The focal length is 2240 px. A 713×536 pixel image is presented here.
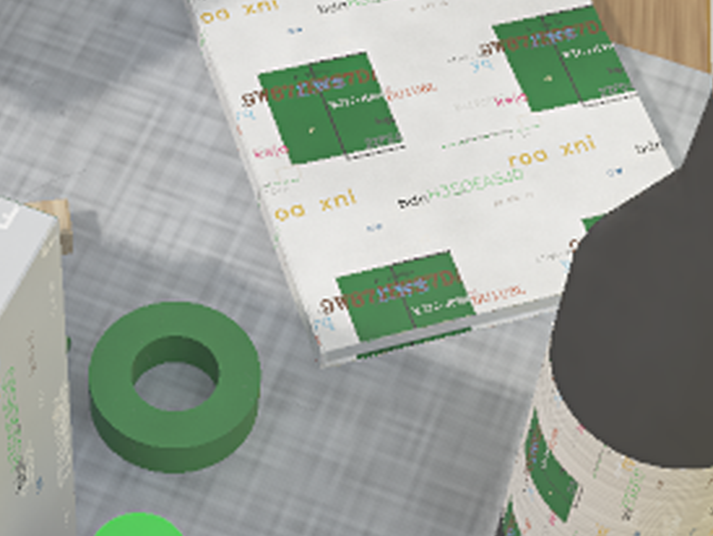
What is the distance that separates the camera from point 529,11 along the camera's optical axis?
3.077ft

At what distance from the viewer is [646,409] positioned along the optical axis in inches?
25.21

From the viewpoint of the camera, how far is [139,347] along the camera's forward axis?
2.710 ft

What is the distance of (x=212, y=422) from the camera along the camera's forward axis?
2.660ft

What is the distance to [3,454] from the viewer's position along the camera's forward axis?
658 millimetres

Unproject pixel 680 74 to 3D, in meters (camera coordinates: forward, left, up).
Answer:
(0.942, -0.138, 0.082)

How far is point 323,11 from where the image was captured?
0.93m

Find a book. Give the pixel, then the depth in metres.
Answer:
(409, 84), 0.911 metres

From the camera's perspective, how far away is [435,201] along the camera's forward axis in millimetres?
880

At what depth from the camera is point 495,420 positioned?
2.762 ft

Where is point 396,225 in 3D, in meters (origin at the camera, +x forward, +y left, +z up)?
(0.872, -0.016, 0.017)
